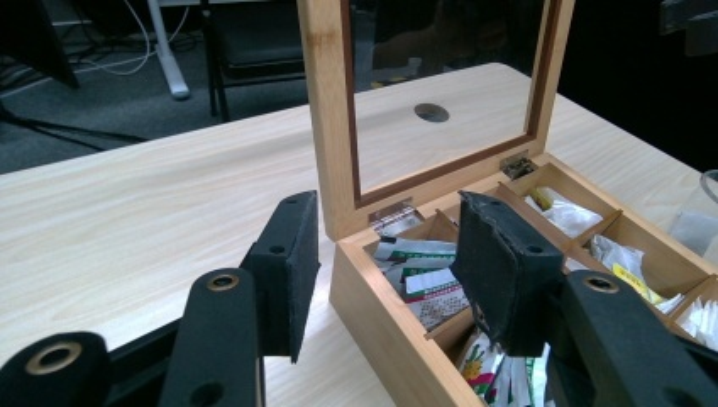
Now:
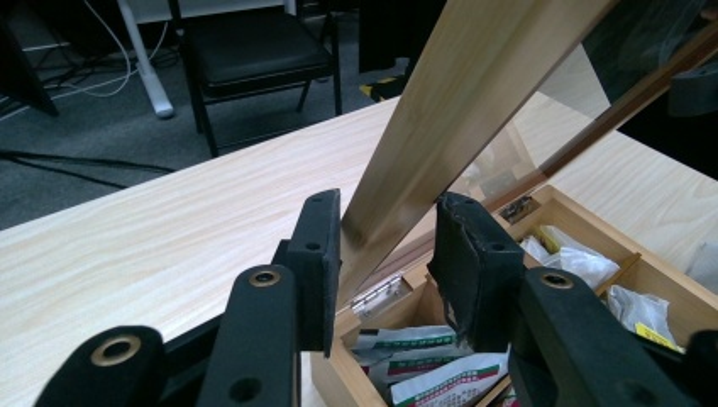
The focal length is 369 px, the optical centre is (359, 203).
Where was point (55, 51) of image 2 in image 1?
[76, 28]
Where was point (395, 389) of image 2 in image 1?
[409, 280]
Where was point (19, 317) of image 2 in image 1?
[75, 231]
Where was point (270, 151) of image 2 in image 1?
[294, 117]
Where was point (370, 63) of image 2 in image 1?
[383, 61]
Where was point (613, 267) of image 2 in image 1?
[598, 218]
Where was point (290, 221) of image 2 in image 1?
[312, 175]
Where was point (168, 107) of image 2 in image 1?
[184, 89]
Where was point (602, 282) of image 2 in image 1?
[586, 230]
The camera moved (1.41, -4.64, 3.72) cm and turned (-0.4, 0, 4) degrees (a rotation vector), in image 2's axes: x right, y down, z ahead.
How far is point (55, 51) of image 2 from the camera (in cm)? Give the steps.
Same point in image 1: (76, 28)
Lens distortion: small
With the camera's turn undone = (76, 28) rotated by (0.4, 0, -4) degrees = (63, 45)
Parallax in x = 63 − 55 = 8 px, too small to triangulate
Depth by eye ≈ 172.1 cm
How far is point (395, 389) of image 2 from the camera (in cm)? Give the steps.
Same point in image 1: (409, 280)
Lens distortion: small
With the camera's turn undone = (409, 280) rotated by (0.4, 0, -4) degrees = (414, 274)
Parallax in y = 274 − 389 = -115 px
Pixels from centre = 274 − 203 = 71 px
Depth = (focal length × move down − pixels from centre × move ahead) / parallax = (369 × (-4.64) − 71 × 3.72) / (-115) = (-1712.16 − 264.12) / (-115) = -1976.28 / (-115) = 17.2 cm
